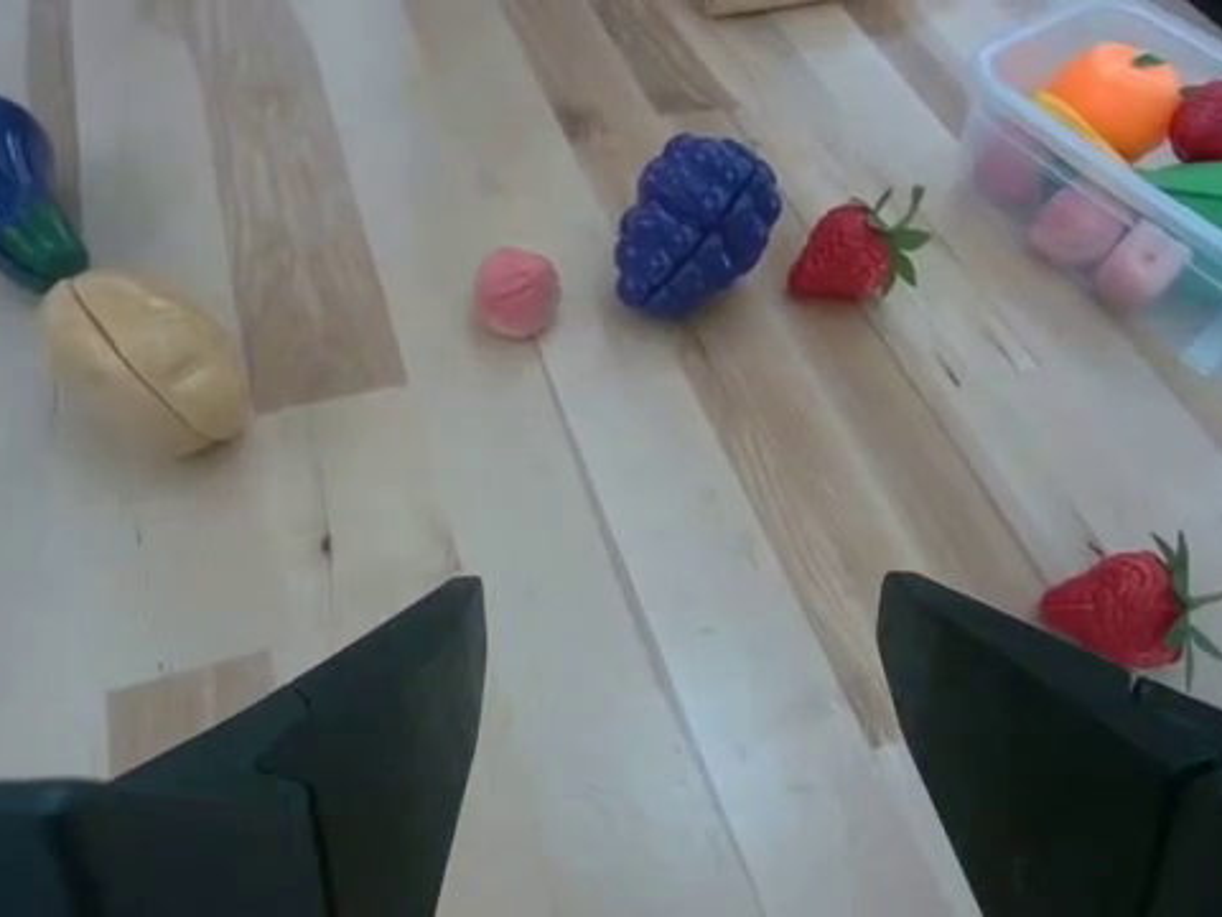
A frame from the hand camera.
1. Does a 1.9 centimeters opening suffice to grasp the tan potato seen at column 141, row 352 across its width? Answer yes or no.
no
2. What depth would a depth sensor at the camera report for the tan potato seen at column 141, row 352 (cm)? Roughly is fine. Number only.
21
